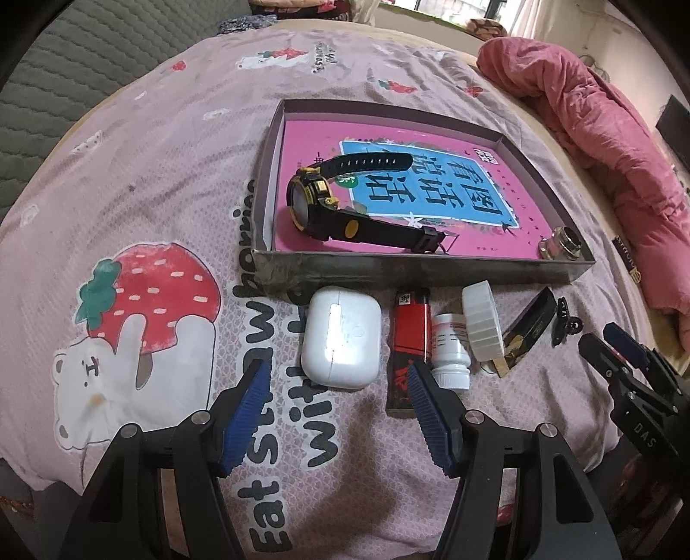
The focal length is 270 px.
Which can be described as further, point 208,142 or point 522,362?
point 208,142

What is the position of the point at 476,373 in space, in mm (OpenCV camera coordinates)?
(92, 53, 158)

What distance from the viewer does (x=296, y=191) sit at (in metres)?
0.154

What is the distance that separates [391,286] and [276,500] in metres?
0.146

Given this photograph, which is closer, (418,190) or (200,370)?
(200,370)

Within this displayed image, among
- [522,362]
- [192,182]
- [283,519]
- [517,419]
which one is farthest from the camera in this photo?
[192,182]

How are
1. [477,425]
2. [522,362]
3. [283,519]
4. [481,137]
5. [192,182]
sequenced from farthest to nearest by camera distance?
[481,137], [192,182], [522,362], [283,519], [477,425]

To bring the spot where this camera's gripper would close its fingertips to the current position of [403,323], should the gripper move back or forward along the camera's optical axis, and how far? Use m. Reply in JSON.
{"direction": "forward", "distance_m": 0.031}

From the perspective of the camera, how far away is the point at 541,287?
18.8 cm

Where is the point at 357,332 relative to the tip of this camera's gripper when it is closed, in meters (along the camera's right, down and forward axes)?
(0.010, -0.015, 0.015)

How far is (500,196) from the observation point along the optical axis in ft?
0.781

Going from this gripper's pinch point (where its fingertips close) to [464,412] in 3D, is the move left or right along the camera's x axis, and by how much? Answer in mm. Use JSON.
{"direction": "right", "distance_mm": 41}

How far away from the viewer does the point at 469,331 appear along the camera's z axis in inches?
5.44

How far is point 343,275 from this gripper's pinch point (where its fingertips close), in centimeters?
5.2

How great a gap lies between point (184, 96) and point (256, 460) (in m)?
0.464

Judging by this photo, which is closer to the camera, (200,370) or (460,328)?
(200,370)

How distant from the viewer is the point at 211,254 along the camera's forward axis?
0.162m

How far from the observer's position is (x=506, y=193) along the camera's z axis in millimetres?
243

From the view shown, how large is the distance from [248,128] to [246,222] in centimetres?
14.6

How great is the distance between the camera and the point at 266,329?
15.0 cm

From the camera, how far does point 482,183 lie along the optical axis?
24.3cm

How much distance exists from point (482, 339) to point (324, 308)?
0.092m

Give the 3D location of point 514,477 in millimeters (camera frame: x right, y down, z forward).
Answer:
(119, 125, 121)

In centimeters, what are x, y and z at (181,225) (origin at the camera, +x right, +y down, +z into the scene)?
(-11.9, -5.2, 17.0)

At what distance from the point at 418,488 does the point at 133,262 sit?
234 millimetres

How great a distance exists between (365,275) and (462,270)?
64mm

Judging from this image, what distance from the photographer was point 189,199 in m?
0.182
